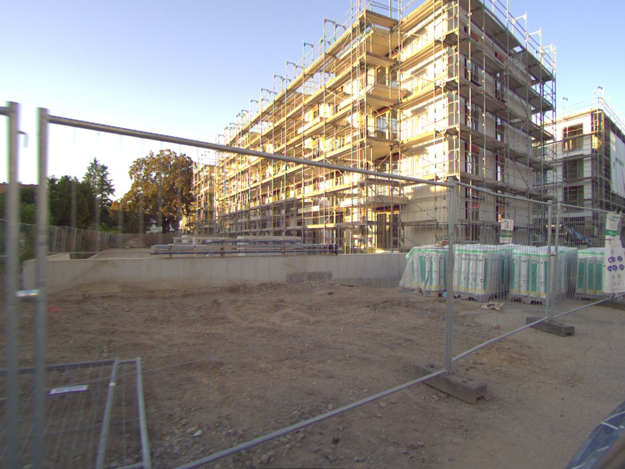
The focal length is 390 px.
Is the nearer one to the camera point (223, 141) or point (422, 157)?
point (223, 141)

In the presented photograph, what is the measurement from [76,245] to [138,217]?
113 ft

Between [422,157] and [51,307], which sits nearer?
[51,307]

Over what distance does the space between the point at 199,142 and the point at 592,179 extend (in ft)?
147

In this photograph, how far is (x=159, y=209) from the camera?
6296 cm

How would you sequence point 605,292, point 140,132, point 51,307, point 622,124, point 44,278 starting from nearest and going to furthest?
point 140,132
point 51,307
point 44,278
point 605,292
point 622,124

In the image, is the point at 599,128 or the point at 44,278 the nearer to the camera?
the point at 44,278

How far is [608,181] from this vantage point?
135 feet

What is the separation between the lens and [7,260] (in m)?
14.9

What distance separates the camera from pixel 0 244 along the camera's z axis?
1651 centimetres

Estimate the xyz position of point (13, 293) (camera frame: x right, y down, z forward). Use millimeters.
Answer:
(-7225, 1378, 9190)

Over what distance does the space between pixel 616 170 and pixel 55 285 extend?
47651mm

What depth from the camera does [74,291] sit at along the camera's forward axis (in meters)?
8.35

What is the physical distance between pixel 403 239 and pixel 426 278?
1138cm

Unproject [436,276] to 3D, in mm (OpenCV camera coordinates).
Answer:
(2927, 958, 9250)

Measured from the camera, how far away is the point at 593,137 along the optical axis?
37.3 m

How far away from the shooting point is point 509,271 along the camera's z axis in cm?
963

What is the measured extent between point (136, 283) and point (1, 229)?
1414 centimetres

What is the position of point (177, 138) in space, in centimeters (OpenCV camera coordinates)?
(-73, -50, 206)

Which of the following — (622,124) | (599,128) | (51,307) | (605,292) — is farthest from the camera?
(622,124)

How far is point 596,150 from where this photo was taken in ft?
119

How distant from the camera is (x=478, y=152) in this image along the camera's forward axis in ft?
57.7

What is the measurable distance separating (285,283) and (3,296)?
671 cm
